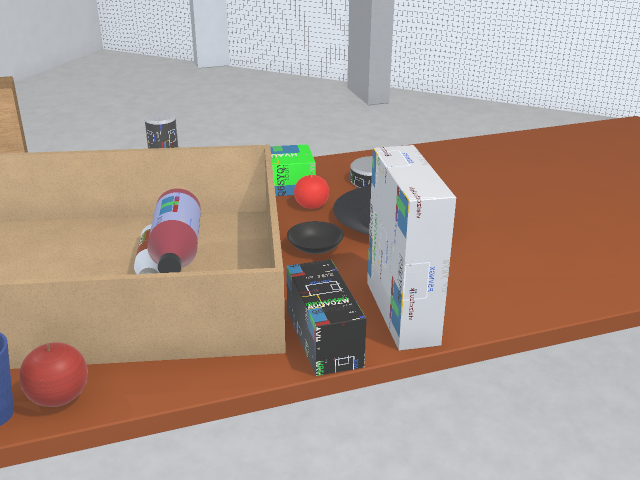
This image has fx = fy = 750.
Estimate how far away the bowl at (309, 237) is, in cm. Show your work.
Physical size ~ 8.6 cm
Endpoints: (287, 237), (342, 237)
Apparent size = 342 - 287 = 55 px
Distance = focal length * physical size / apparent size = 750 * 8.6 / 55 = 117.3 cm
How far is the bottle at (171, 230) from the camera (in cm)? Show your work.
Physical size ~ 6.4 cm
Endpoints: (151, 227), (198, 235)
Apparent size = sqrt((198 - 151)**2 + (235 - 227)**2) = 48 px
Distance = focal length * physical size / apparent size = 750 * 6.4 / 48 = 100.0 cm
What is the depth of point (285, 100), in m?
3.800
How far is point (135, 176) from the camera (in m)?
1.225
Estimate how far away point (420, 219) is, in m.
0.859
